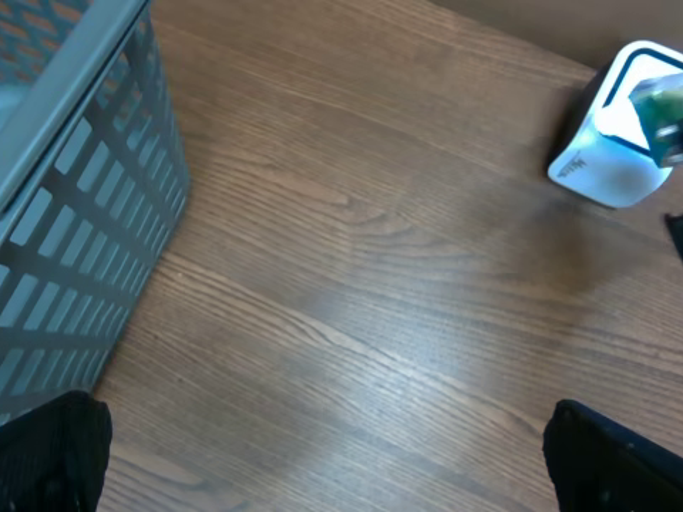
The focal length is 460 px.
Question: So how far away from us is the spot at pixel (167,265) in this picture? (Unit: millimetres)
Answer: About 425 millimeters from the camera.

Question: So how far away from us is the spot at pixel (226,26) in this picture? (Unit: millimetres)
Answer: About 492 millimeters from the camera.

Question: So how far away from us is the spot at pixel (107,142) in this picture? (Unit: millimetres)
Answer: About 227 millimeters from the camera.

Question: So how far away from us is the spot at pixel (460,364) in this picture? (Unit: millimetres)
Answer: About 425 millimeters from the camera.

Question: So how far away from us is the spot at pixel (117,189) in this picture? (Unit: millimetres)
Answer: About 256 millimeters from the camera.

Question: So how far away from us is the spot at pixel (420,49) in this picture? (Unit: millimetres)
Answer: About 504 millimeters from the camera.

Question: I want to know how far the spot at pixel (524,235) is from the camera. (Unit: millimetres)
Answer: I'd estimate 461 millimeters.

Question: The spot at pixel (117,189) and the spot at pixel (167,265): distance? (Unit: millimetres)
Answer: That's roughly 178 millimeters.

